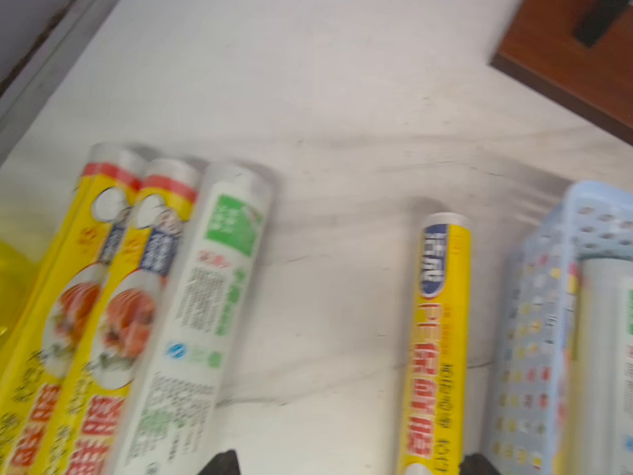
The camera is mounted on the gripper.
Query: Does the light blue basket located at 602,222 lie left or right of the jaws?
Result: Right, I think.
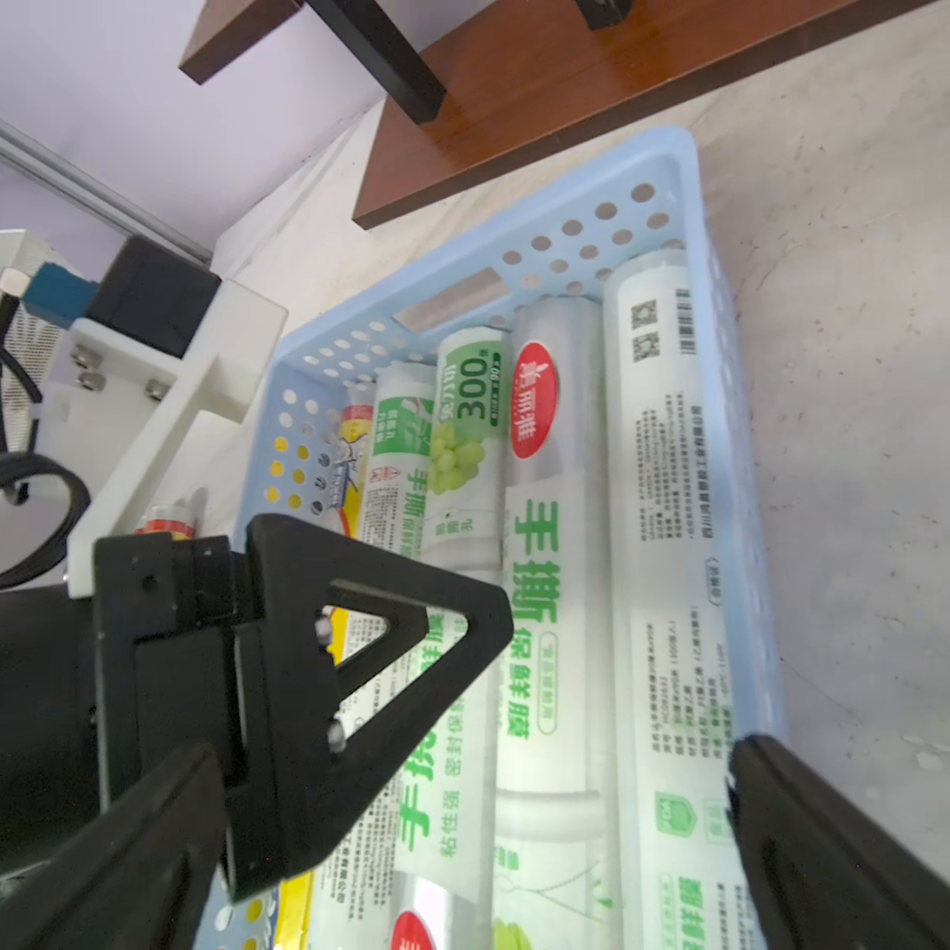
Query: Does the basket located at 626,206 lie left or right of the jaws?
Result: Right, I think.
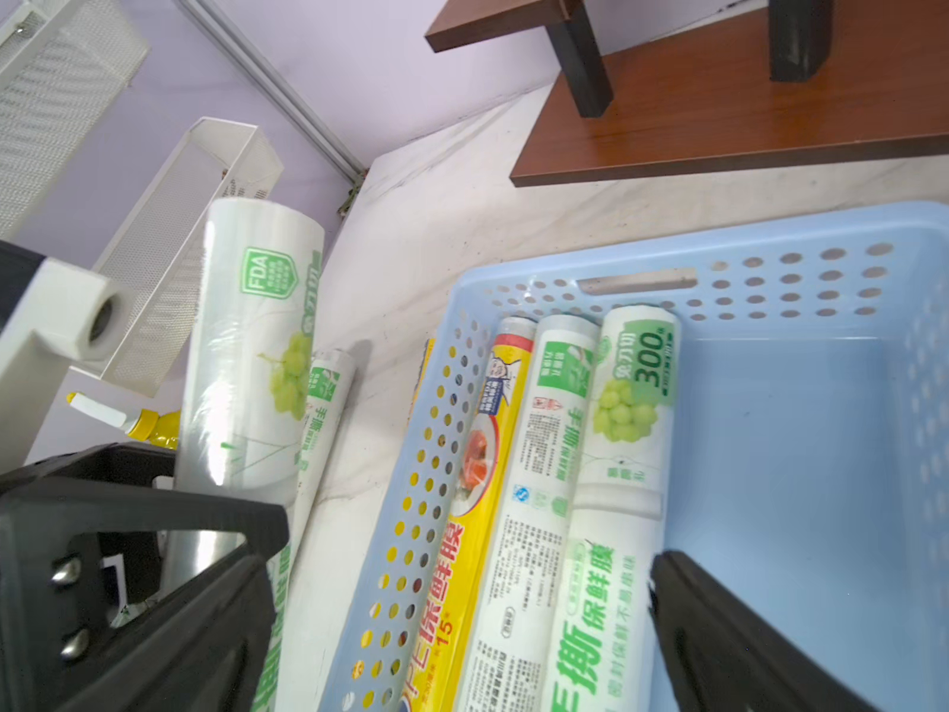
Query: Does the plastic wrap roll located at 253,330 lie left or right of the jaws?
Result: Left, I think.
